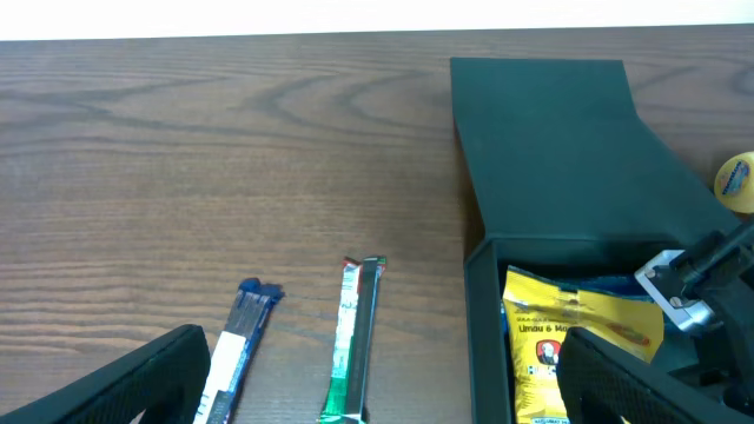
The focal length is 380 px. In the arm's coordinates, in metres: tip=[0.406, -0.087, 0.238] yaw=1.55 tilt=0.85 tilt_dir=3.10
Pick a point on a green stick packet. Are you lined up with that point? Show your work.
Green stick packet: pixel (356, 343)
Spot straight below the gripper: (371, 363)
Error right in the picture ≈ -0.012 m
Error up in the picture ≈ 0.015 m
Picture right, in the arm's axes = (cos(yaw), sin(yaw)) = (cos(1.55), sin(1.55)) = (0.021, 1.000)
Picture up, in the arm's axes = (-sin(yaw), cos(yaw)) = (-1.000, 0.021)
Move = error right * picture right + error up * picture up = -0.012 * (0.021, 1.000) + 0.015 * (-1.000, 0.021) = (-0.015, -0.012) m
Target = tip + move = (0.406, -0.087) + (-0.015, -0.012) = (0.391, -0.099) m
Distance to move = sqrt((-0.015)^2 + (-0.012)^2) = 0.019 m
Lined up (within 0.02 m)? 0.019 < 0.02, so yes
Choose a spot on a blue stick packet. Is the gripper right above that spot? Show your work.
Blue stick packet: pixel (238, 343)
Spot straight below the gripper: (371, 363)
Error right in the picture ≈ -0.107 m
Error up in the picture ≈ 0.013 m
Picture right, in the arm's axes = (cos(yaw), sin(yaw)) = (cos(1.55), sin(1.55)) = (0.021, 1.000)
Picture up, in the arm's axes = (-sin(yaw), cos(yaw)) = (-1.000, 0.021)
Move = error right * picture right + error up * picture up = -0.107 * (0.021, 1.000) + 0.013 * (-1.000, 0.021) = (-0.015, -0.107) m
Target = tip + move = (0.406, -0.087) + (-0.015, -0.107) = (0.391, -0.194) m
Distance to move = sqrt((-0.015)^2 + (-0.107)^2) = 0.108 m
Lined up (within 0.02 m)? 0.108 >= 0.02, so no
